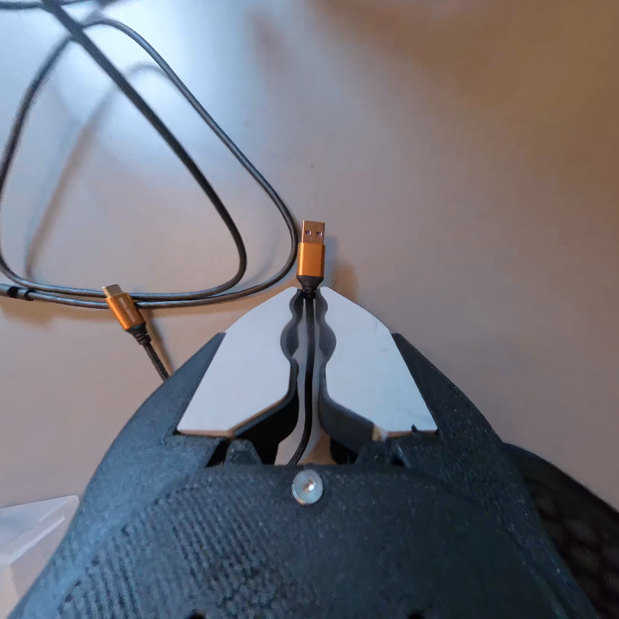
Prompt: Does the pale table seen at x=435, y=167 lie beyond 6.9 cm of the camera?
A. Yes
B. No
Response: A

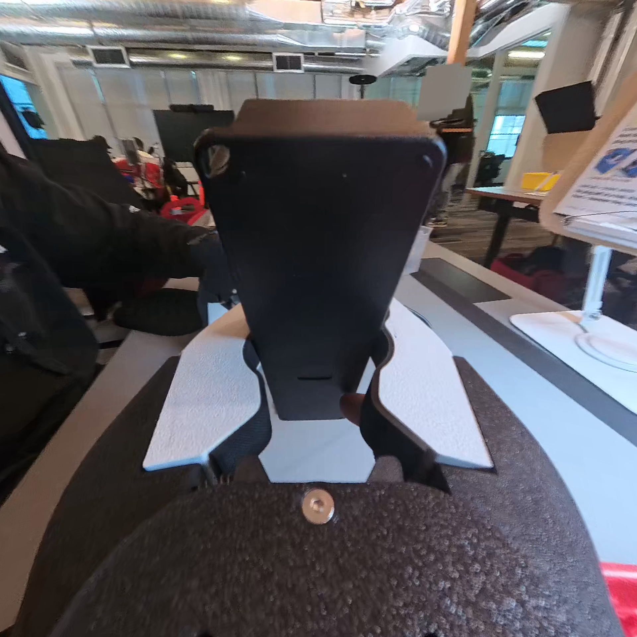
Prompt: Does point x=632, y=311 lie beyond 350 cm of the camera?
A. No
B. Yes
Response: A

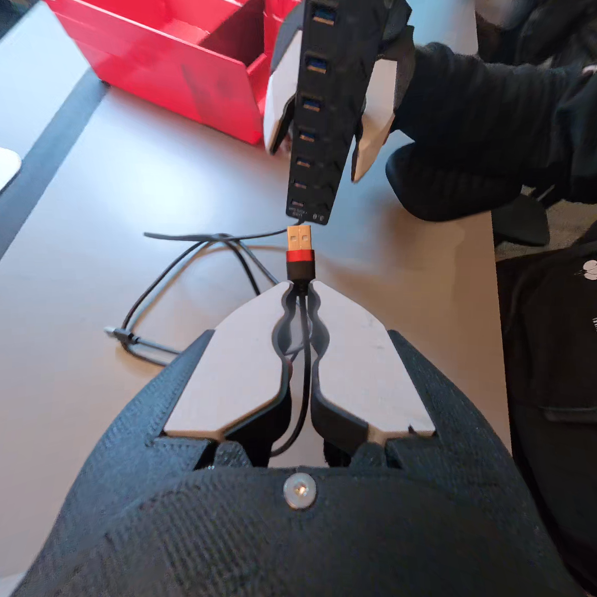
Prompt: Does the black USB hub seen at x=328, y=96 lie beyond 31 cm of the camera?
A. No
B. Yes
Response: A

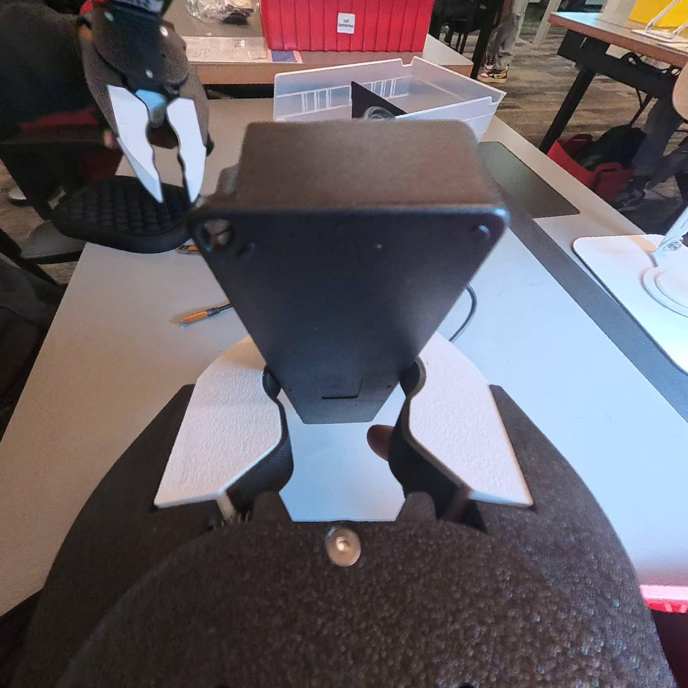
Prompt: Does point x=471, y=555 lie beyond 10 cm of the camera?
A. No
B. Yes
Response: A

